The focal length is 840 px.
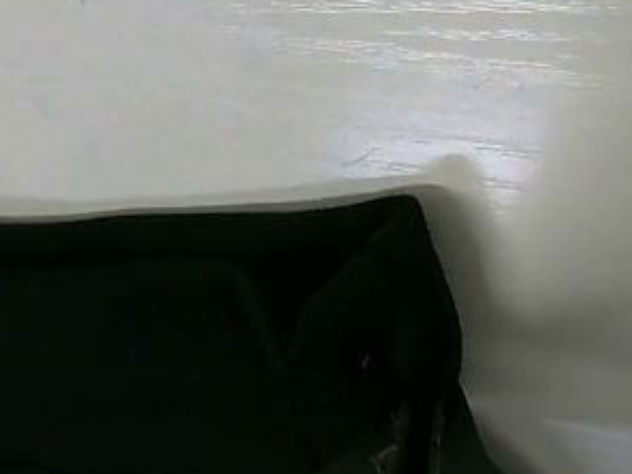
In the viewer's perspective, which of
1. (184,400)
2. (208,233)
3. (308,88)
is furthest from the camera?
(184,400)

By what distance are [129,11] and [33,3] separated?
0.020 m

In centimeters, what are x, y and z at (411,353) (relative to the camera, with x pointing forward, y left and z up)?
(13.8, -1.6, -1.9)

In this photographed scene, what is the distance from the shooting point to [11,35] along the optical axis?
6.05 inches

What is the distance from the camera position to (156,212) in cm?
16.0

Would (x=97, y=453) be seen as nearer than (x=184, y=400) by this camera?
No

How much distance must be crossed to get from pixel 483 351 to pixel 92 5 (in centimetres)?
8.3

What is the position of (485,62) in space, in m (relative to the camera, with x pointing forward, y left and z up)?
(0.110, -0.022, 0.023)

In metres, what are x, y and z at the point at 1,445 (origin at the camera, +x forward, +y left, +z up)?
(0.216, 0.076, -0.051)

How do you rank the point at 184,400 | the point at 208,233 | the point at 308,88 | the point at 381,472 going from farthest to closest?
the point at 184,400 > the point at 208,233 > the point at 308,88 > the point at 381,472

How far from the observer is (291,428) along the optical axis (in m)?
0.165

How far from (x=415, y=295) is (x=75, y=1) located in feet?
0.232

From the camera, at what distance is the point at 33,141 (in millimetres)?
166

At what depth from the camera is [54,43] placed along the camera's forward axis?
0.149 metres

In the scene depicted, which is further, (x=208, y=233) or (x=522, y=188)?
(x=208, y=233)

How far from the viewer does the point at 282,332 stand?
0.153 meters

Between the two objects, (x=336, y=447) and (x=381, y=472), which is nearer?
(x=381, y=472)

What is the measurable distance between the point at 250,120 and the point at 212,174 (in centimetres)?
1.5

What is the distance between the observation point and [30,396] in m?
0.199

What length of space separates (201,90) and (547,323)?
6.6cm

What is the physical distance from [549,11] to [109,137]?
8.4cm

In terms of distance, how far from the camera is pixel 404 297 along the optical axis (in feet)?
0.439

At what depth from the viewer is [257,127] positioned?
0.448ft
